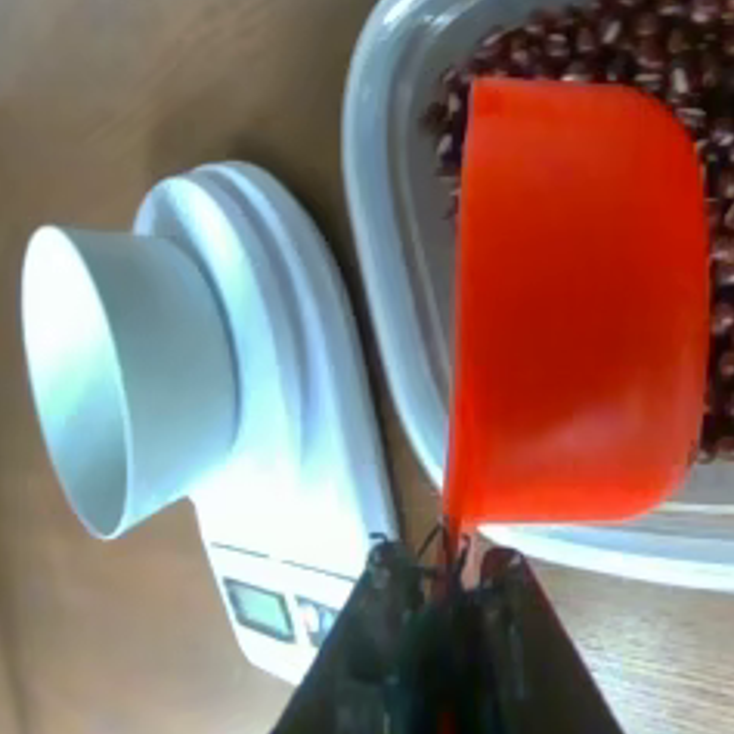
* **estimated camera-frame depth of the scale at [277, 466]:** 36.8cm
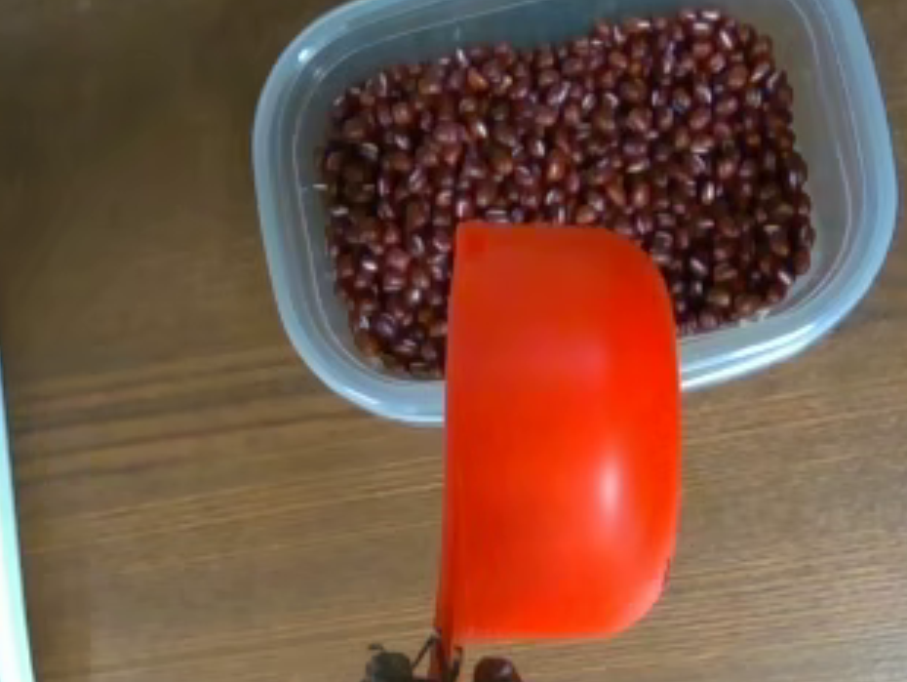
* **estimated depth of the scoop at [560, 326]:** 9.8cm
